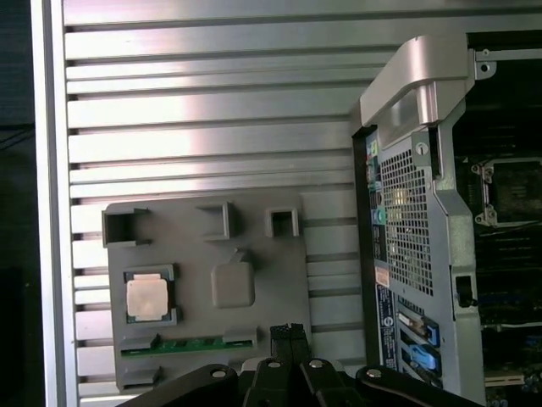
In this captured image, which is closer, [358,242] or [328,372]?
[328,372]

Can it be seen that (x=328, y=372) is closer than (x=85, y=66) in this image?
Yes

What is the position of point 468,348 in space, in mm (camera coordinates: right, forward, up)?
(127, 211, -90)

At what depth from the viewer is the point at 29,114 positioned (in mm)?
1235

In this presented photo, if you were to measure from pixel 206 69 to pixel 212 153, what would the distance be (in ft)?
0.32

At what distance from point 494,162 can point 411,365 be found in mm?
235

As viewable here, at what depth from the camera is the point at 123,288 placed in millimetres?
369

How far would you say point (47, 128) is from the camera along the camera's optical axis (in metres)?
0.38

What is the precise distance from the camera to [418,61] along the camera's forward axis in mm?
219

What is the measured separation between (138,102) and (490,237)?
422 mm

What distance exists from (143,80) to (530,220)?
0.46 m

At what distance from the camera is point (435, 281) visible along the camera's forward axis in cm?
23.4

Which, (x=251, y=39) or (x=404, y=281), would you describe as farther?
(x=251, y=39)

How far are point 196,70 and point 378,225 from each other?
0.875ft

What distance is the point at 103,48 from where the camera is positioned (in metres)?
0.39

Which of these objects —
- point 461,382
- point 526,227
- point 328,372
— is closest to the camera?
point 328,372

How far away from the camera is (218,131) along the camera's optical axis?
38.4 cm

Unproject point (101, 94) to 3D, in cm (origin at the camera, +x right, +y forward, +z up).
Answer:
(-19.4, 38.4, 13.0)

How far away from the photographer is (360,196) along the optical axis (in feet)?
1.20

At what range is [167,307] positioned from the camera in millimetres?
356

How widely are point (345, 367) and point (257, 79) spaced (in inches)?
13.55

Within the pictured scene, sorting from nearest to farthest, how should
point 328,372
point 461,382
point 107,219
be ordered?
point 328,372, point 461,382, point 107,219

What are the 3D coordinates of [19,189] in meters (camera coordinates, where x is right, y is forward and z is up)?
(-0.914, 1.218, 0.064)
